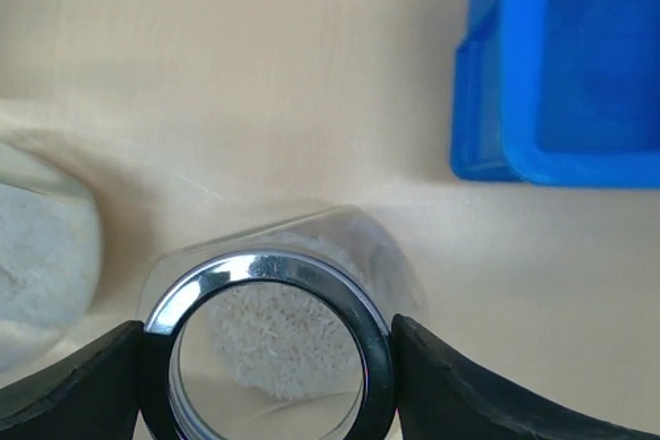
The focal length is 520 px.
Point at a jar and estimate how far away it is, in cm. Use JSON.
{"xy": [268, 403], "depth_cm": 24.0}
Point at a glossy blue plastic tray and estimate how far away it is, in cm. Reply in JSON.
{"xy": [581, 74], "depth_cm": 22.0}
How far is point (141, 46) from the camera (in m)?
0.230
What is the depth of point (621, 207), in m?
0.227
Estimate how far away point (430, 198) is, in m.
0.231
